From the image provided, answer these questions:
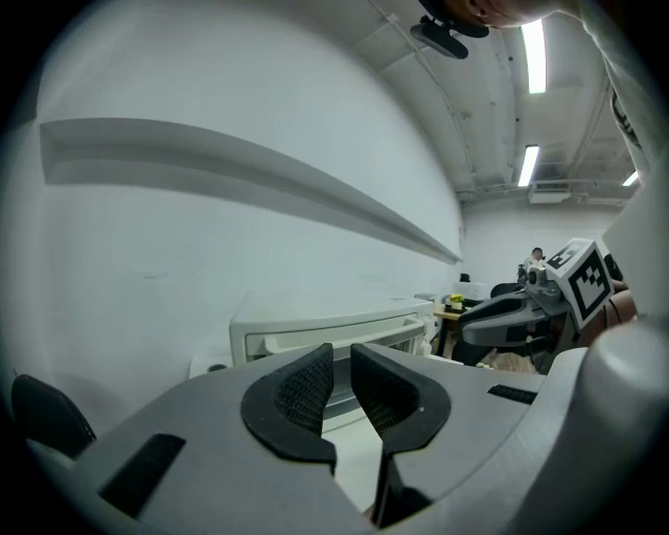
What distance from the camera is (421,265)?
1.675 meters

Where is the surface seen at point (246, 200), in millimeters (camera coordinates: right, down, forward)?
(-343, -247, 513)

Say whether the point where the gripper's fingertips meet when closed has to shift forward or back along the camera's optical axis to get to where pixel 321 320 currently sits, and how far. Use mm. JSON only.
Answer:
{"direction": "forward", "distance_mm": 110}

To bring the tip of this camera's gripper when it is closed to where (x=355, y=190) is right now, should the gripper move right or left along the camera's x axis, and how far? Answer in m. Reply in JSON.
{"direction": "right", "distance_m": 0.072}

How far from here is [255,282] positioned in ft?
1.813

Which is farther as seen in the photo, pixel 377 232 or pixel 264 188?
pixel 377 232

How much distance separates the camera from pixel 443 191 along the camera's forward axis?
2.018 m

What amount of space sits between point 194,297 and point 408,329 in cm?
61.3

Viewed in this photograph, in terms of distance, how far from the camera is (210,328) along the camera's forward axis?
440 millimetres

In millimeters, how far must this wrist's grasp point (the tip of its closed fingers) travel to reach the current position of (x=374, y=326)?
174

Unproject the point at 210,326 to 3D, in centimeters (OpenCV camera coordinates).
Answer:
(-44.3, 20.8, 44.1)

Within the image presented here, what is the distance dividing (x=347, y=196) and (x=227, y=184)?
540 millimetres

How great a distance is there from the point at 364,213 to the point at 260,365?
0.986 meters

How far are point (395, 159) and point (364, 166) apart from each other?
44.3cm

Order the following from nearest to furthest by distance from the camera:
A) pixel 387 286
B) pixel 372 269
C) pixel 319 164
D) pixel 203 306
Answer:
1. pixel 203 306
2. pixel 319 164
3. pixel 372 269
4. pixel 387 286

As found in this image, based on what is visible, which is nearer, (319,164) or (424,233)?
(319,164)

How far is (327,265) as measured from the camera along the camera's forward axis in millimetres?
782

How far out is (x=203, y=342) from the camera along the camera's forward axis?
1.369 feet

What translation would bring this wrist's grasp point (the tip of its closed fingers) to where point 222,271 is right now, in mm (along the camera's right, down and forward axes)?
(-408, -37, 363)

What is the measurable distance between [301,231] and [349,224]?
312mm

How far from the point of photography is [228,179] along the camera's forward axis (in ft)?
1.511

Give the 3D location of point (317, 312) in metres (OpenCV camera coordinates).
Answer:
(-0.034, 0.074, 0.244)

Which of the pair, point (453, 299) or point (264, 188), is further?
point (453, 299)

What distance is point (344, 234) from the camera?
85.2 cm

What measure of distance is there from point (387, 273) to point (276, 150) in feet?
3.348

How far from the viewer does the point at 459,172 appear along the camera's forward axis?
2389 mm

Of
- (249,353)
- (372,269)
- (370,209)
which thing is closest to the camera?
(249,353)
